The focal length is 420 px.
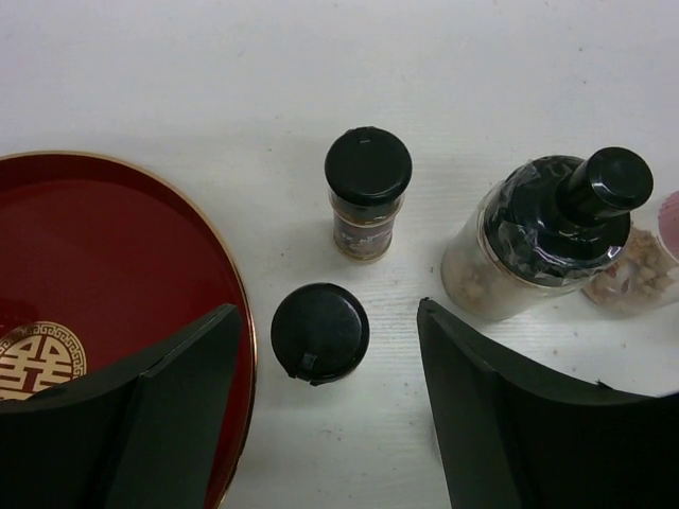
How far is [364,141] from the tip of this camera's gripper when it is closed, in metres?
0.090

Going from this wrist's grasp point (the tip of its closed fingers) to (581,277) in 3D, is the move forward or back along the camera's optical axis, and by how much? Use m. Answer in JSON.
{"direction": "forward", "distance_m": 0.031}

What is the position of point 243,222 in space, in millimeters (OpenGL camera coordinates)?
(-70, 26, -298)

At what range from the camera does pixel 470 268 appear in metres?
0.231

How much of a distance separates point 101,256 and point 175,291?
61 millimetres

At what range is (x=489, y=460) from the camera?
0.079 m

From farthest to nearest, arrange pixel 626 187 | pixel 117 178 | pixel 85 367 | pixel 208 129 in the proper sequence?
1. pixel 208 129
2. pixel 117 178
3. pixel 85 367
4. pixel 626 187

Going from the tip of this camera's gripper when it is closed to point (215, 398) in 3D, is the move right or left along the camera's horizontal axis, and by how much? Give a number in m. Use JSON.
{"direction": "left", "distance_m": 0.032}

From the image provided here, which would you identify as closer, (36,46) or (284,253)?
(284,253)

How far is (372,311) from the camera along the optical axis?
27.7cm

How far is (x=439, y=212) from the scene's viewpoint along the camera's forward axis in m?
0.297

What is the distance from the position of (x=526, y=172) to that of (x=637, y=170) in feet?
0.143

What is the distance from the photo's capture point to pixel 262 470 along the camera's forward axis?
0.823 feet

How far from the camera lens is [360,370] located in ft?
0.874

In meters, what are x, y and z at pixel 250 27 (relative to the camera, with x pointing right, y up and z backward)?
(-0.076, 0.195, -0.349)

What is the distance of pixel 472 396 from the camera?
0.089 m

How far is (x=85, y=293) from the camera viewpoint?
282 millimetres

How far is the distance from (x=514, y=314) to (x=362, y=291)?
0.096 metres

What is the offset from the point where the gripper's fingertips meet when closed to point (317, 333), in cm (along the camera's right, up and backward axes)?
(-0.5, -1.1, -2.0)

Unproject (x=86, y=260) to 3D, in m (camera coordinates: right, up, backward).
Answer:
(-0.178, -0.001, -0.289)

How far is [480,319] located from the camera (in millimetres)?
275

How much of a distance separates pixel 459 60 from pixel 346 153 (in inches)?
7.87

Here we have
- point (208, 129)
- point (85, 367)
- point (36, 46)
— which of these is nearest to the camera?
point (85, 367)

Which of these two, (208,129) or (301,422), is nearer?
(301,422)

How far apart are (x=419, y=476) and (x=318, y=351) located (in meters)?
0.136

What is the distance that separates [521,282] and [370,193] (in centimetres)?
8.3

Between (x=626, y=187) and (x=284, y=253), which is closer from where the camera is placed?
(x=626, y=187)
